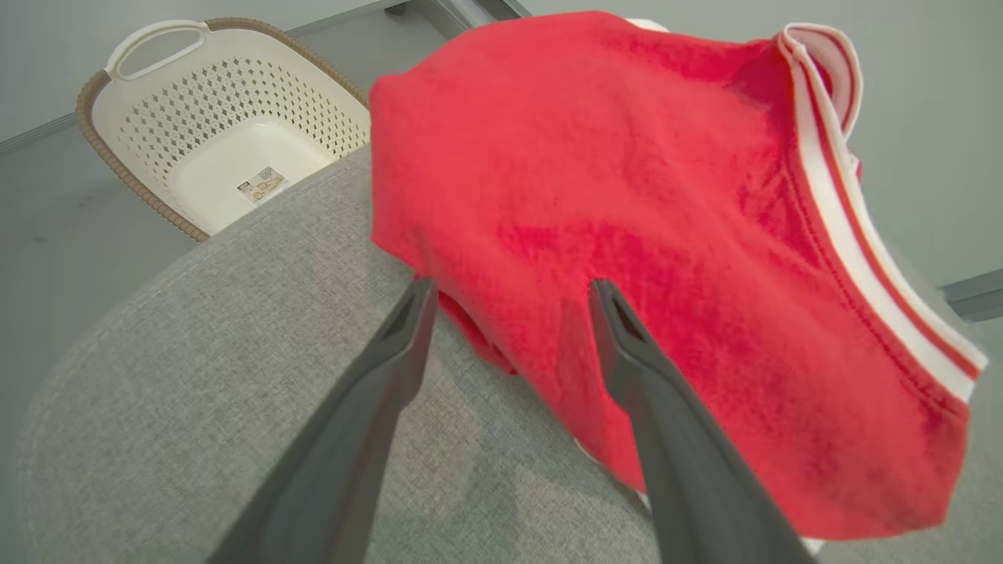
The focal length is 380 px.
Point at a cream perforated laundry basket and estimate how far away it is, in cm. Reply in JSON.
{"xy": [235, 101], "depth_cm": 49.7}
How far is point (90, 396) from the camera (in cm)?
14.2
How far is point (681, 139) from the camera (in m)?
0.159
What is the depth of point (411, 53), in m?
0.666
